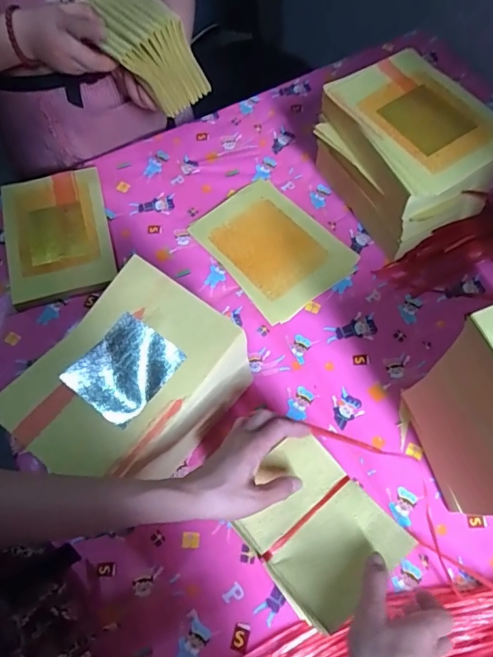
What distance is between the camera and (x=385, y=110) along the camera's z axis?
2.116 ft

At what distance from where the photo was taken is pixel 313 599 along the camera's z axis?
431 millimetres

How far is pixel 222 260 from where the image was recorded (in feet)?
2.426

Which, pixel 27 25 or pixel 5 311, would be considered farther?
pixel 5 311

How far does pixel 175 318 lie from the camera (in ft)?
1.675

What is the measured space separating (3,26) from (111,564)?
2.300 feet

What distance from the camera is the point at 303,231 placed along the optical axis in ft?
2.490

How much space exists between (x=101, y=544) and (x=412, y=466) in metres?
0.406

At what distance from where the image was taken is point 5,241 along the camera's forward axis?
760 mm

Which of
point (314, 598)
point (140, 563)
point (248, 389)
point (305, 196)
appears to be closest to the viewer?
point (314, 598)

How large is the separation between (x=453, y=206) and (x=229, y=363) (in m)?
0.403

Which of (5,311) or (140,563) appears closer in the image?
(140,563)

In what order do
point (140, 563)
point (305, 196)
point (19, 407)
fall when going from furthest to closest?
1. point (305, 196)
2. point (140, 563)
3. point (19, 407)

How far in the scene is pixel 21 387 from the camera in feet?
1.580

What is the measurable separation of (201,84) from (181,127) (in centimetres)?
19.5

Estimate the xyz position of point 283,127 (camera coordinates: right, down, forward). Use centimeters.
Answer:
(6.7, -35.6, 83.7)

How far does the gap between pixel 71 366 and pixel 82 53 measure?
1.372ft

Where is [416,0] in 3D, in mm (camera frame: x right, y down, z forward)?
(526, -1010, 1456)

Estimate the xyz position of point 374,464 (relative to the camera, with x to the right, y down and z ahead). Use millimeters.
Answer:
(168, 178, 605)

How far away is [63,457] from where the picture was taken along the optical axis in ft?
1.547

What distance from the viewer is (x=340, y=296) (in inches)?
27.87

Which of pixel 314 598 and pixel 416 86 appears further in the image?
pixel 416 86

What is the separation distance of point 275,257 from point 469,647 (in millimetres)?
557
